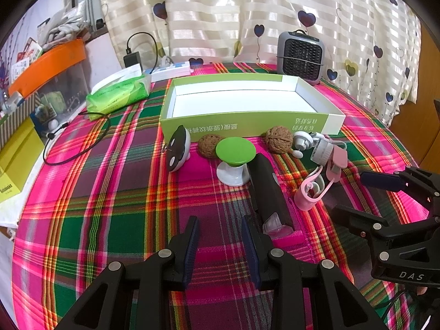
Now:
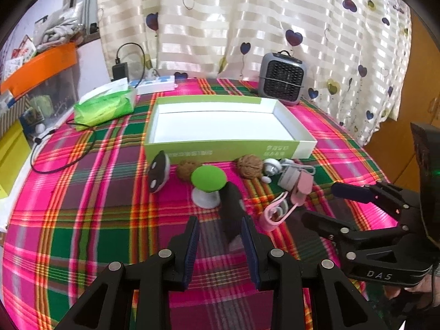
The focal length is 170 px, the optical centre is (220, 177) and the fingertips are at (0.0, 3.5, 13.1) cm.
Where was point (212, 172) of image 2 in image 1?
[239, 144]
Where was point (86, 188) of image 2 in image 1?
[99, 174]
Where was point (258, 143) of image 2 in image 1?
[286, 115]
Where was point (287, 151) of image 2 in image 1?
[316, 125]
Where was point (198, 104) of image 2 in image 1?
[216, 83]
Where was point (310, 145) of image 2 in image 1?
[339, 119]
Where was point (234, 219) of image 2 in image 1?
[266, 197]
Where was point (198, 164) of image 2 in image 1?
[223, 137]
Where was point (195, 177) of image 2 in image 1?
[220, 149]
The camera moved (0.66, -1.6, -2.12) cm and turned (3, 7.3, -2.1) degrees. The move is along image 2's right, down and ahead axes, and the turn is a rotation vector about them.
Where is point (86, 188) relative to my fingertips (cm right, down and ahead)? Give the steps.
In image 1: (99, 174)
Lens distortion: too large to triangulate
Depth by eye ≈ 16.7 cm
Right of the camera ≈ -17.1 cm
Down from the camera ≈ 1.4 cm
Offset = (right, down, depth) − fingertips = (-17.1, 1.4, 16.7) − (0.0, 3.5, 13.1) = (-17.1, -2.1, 3.6) cm
Between the fingers? no
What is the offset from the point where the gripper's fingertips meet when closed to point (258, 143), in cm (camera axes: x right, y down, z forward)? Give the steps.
In image 1: (286, 115)
Lens distortion: too large to triangulate
Depth by eye ≈ 20.3 cm
Right of the camera ≈ 4.8 cm
Down from the camera ≈ -4.2 cm
Offset = (right, down, depth) − fingertips = (4.8, -4.2, 20.3) − (0.0, 3.5, 13.1) = (4.8, -7.7, 7.2) cm
Between the fingers? no
